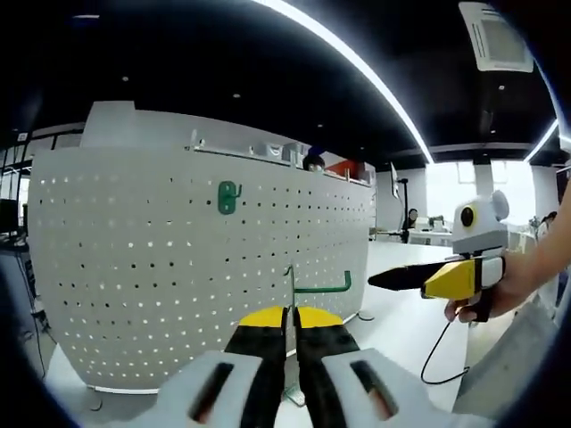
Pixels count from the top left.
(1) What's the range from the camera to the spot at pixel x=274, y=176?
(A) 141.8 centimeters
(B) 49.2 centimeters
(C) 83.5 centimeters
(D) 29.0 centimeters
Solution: D
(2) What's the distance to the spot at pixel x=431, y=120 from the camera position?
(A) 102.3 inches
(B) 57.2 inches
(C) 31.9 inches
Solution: A
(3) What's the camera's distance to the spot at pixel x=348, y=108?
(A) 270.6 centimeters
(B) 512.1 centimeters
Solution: A
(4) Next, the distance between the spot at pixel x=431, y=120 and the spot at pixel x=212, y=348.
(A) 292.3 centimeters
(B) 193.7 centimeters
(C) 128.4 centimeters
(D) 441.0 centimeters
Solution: D
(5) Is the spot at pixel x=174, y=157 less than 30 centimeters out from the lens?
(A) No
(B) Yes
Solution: B
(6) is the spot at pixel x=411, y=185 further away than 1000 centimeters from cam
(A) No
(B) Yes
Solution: A
